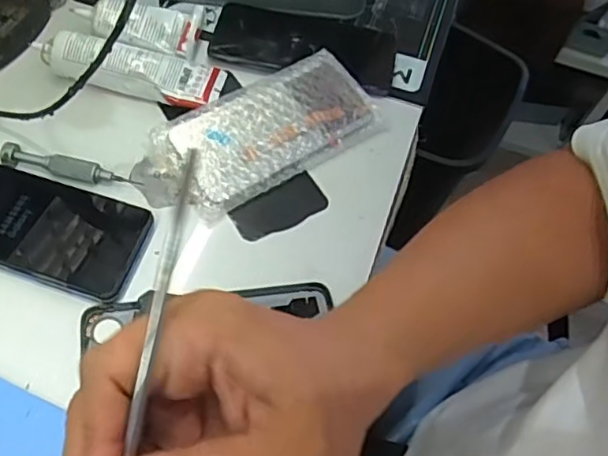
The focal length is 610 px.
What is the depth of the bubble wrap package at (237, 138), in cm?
47.3
